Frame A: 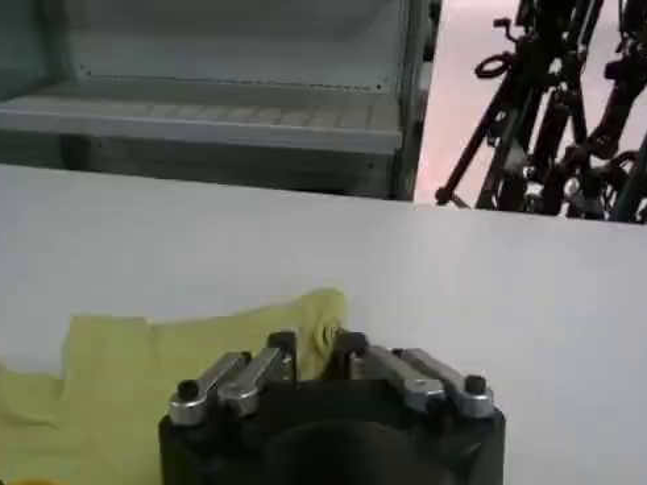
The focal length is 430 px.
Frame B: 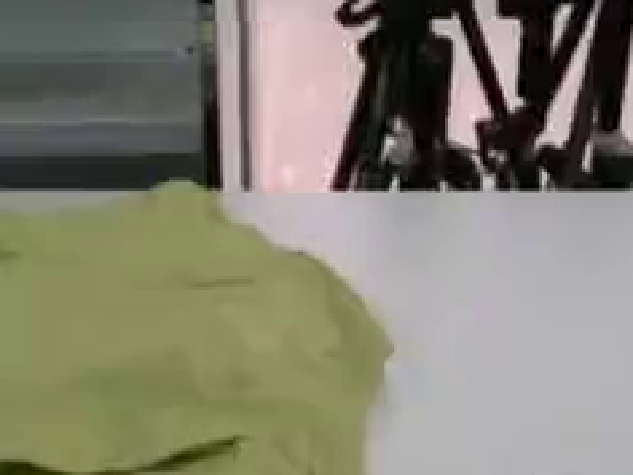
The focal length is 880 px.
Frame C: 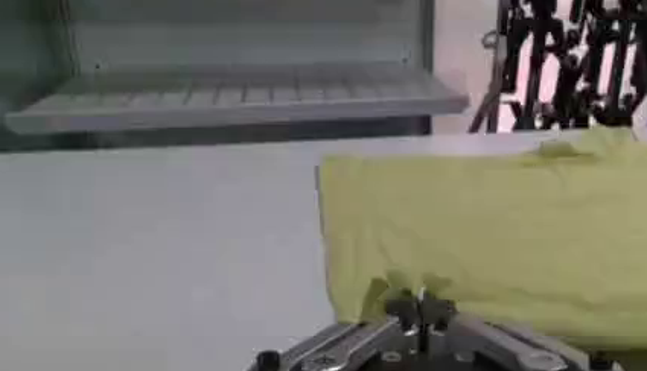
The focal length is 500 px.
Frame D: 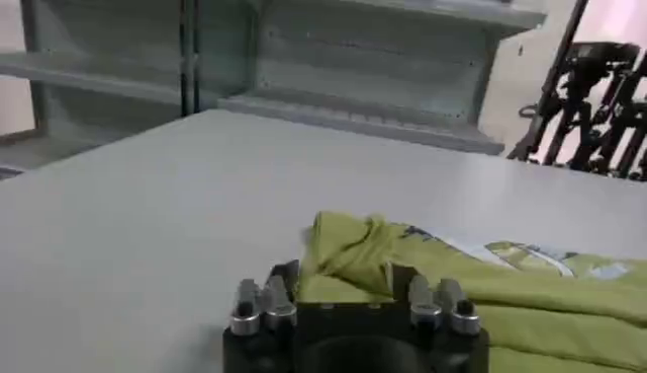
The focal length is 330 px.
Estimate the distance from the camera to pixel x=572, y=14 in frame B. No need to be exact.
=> 117 cm
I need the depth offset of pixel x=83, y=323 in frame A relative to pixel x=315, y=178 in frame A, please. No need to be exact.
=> -94 cm
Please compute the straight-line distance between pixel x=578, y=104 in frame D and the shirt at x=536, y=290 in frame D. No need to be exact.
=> 113 cm
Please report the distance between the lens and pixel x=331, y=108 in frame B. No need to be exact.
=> 134 cm
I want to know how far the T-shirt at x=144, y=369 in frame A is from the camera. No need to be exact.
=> 19 cm
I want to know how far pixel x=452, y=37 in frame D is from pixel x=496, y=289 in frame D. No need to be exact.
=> 123 cm
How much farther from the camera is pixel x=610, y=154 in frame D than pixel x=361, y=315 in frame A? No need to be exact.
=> 87 cm
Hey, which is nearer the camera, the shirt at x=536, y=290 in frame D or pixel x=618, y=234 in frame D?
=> the shirt at x=536, y=290 in frame D
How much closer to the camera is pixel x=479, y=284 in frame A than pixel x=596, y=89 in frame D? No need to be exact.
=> 86 cm
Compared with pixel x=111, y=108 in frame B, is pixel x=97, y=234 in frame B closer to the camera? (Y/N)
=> Y
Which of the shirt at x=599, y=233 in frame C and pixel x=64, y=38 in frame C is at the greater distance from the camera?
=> pixel x=64, y=38 in frame C
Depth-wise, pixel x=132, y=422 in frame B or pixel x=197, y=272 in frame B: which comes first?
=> pixel x=132, y=422 in frame B
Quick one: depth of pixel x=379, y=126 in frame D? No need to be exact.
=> 102 cm
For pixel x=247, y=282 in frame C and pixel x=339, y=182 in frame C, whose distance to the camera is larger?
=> pixel x=339, y=182 in frame C
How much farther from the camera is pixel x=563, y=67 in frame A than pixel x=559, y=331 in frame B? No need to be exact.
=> 32 cm
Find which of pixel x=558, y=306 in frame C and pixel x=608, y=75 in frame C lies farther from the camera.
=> pixel x=608, y=75 in frame C
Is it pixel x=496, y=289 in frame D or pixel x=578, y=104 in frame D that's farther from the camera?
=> pixel x=578, y=104 in frame D
